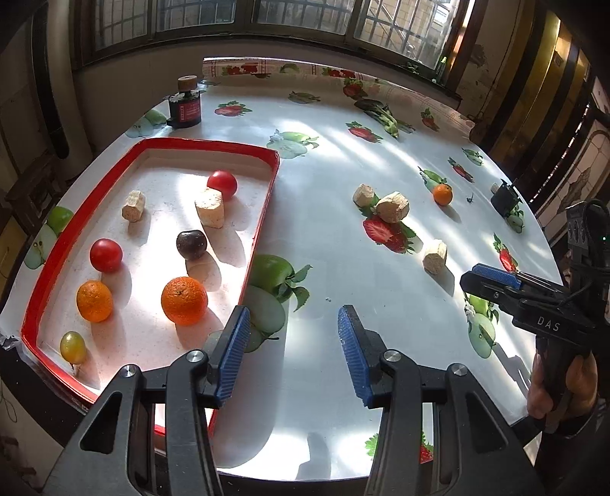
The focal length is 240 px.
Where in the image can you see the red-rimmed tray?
(266,198)

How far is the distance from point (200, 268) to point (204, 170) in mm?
145

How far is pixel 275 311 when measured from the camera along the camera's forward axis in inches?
7.43

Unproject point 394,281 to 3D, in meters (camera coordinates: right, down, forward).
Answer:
(0.104, 0.032, 0.224)

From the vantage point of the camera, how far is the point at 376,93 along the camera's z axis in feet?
1.785

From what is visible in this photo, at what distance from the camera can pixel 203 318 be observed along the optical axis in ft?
0.562

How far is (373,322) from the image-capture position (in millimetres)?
195

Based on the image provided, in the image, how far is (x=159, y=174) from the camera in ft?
0.850

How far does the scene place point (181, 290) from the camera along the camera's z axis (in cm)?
14.9

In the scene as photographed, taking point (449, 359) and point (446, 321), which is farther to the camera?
point (446, 321)

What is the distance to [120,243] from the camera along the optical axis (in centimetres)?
19.4

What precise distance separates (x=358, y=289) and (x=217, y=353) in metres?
0.162

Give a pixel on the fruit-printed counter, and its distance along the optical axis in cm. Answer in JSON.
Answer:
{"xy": [324, 237], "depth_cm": 24.3}

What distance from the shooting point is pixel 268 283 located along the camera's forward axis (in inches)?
7.97

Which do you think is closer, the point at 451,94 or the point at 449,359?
the point at 449,359

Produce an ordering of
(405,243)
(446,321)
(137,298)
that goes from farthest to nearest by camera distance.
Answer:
(405,243) → (446,321) → (137,298)

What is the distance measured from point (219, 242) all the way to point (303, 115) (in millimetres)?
353

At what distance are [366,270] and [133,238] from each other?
0.241 meters

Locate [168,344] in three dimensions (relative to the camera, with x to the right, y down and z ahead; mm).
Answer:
(-96, 73, 153)
